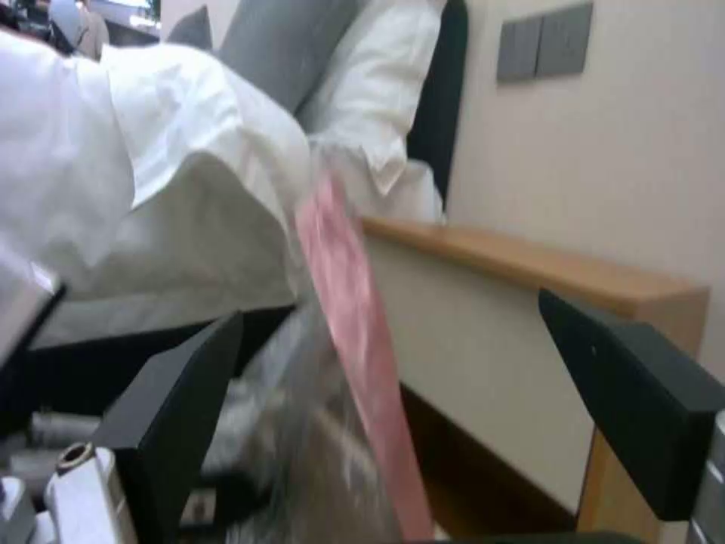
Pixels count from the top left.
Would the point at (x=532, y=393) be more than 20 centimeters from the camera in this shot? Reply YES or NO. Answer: YES
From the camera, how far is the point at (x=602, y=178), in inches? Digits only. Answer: 24.6
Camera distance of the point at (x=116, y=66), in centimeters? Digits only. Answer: 42.1
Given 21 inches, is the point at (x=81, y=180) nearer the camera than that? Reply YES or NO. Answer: YES
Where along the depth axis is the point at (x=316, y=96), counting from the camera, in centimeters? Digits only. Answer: 78.9
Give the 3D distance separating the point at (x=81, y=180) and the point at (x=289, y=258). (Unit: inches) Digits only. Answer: 9.3
